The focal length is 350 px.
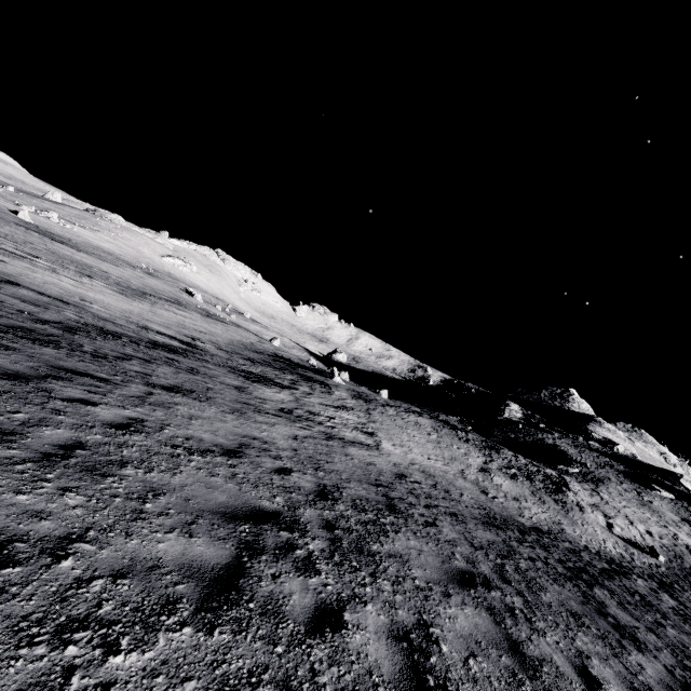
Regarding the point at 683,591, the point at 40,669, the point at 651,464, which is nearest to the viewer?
the point at 40,669

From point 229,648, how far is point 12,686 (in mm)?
1400

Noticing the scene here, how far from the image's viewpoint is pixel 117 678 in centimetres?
229

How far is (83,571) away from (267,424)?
27.7 feet

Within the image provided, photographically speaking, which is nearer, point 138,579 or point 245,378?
point 138,579

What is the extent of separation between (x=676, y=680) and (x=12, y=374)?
12959mm

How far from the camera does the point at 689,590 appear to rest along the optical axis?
1633 cm

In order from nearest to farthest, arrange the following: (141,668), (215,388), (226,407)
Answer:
(141,668), (226,407), (215,388)

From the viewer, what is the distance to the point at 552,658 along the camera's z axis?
4930mm

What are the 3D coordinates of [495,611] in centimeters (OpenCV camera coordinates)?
(241, 429, 557)

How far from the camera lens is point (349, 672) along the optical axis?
3154 millimetres

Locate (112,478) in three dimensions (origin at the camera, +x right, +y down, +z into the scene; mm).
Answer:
(-3044, 1744, 4520)

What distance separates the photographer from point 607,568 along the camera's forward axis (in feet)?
41.8

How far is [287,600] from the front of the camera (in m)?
3.73

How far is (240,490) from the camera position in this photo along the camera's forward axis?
584cm

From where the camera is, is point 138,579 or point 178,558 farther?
point 178,558

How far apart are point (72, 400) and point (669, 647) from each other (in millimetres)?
13215

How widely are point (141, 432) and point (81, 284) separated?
835 inches

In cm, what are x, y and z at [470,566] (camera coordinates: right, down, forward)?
(255, 451, 705)

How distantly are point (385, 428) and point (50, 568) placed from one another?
64.2 ft

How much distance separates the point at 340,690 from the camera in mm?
2932

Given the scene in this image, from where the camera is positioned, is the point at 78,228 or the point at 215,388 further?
the point at 78,228

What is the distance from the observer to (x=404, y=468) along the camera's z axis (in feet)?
48.3
